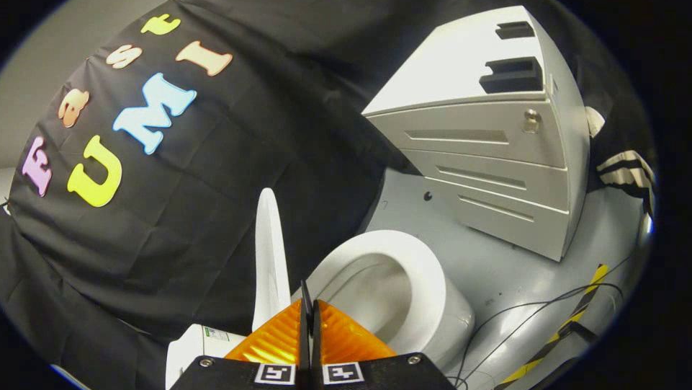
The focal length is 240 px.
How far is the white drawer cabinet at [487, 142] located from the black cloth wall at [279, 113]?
906 mm.
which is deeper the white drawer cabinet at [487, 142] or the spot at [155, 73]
The spot at [155, 73].
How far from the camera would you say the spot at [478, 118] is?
255 mm.
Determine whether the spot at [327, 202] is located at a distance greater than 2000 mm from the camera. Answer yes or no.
No.
